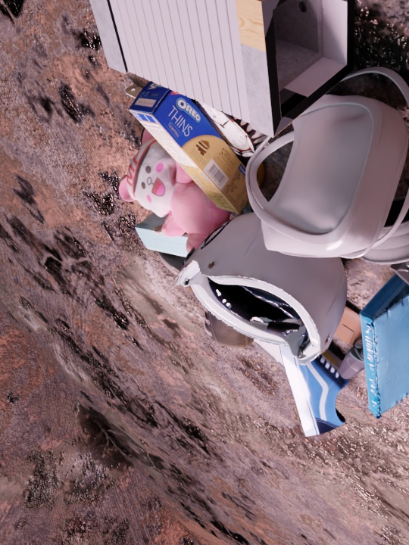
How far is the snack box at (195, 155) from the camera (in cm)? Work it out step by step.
Edge pixels: (143, 87), (247, 203)
True size ≈ 20.4 cm
Size in the image = √((247 − 143)² + (203 − 87)²) = 156 px
Focal length ≈ 690 px
Distance = focal length × true size / size in the image = 690 × 20.4 / 156 = 90.2 cm
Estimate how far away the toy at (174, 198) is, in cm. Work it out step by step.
Edge pixels: (143, 132), (229, 218)
True size ≈ 19.0 cm
Size in the image = √((229 − 143)² + (218 − 132)²) = 122 px
Distance = focal length × true size / size in the image = 690 × 19.0 / 122 = 107.5 cm
